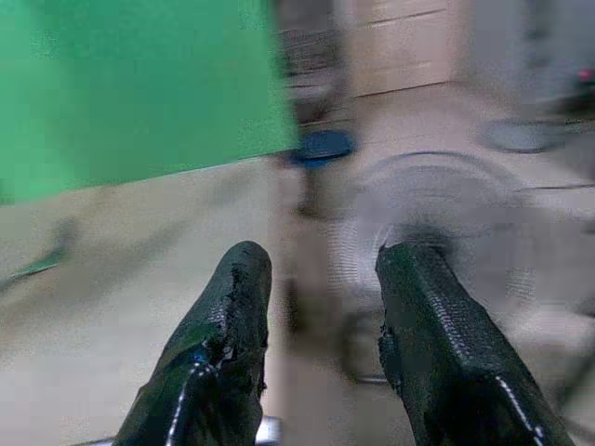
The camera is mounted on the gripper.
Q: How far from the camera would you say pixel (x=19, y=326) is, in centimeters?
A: 30.8 centimeters.
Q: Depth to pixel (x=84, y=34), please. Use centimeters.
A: 38.9 centimeters.
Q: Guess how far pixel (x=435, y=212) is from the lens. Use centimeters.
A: 78.9 centimeters.
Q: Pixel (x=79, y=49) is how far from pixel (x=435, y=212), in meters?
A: 0.671 meters.
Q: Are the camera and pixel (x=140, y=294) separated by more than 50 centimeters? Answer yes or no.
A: No.
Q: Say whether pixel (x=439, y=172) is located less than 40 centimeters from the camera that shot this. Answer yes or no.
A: No.
